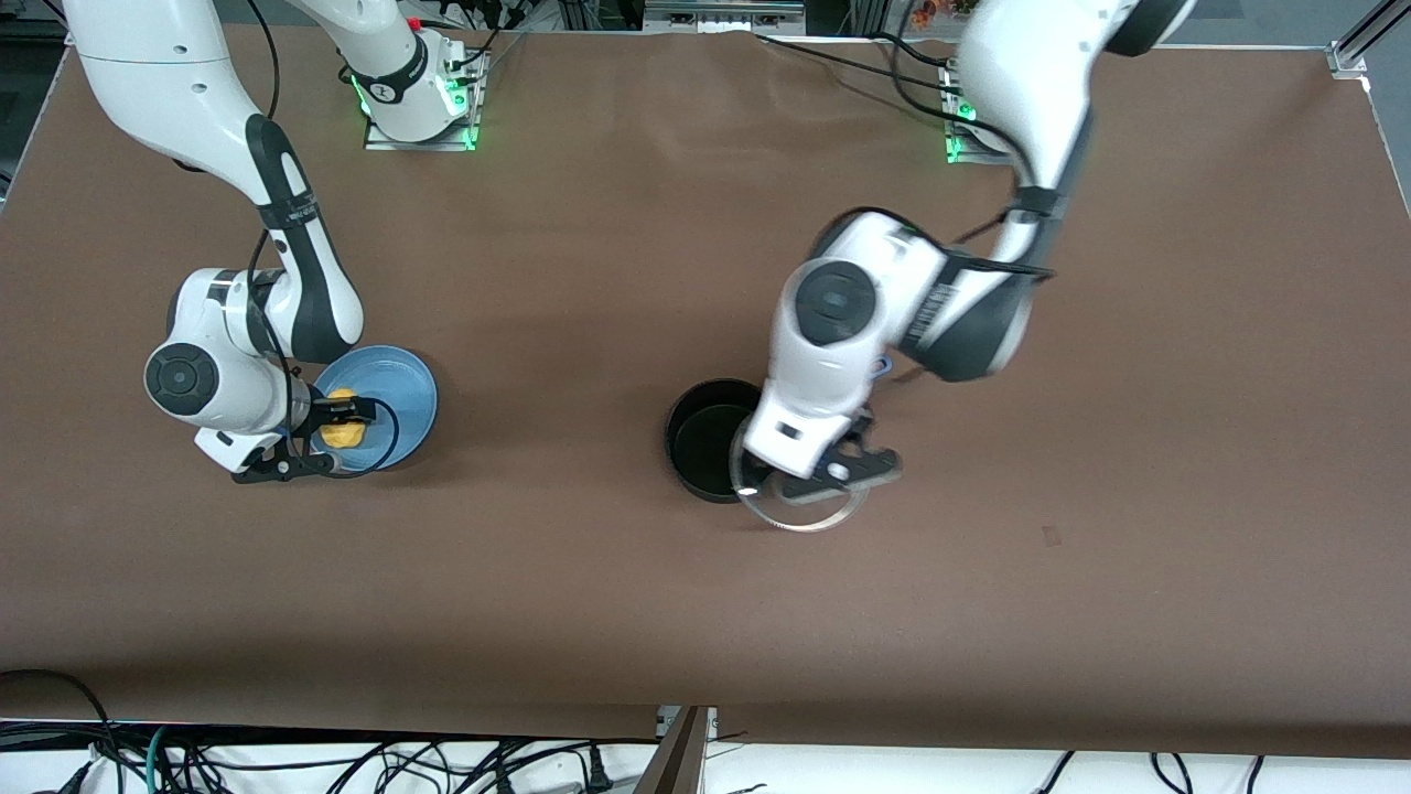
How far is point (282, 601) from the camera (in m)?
1.014
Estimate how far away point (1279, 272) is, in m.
1.184
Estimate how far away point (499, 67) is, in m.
1.307
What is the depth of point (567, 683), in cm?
97.5
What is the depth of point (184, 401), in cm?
70.1
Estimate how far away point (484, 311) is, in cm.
115.9
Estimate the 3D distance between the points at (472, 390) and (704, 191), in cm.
50.5
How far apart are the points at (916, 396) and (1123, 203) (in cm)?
51.4
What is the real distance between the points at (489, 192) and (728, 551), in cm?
72.5
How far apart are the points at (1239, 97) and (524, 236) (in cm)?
129.4
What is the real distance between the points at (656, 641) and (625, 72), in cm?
97.2
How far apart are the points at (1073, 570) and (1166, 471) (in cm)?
22.0
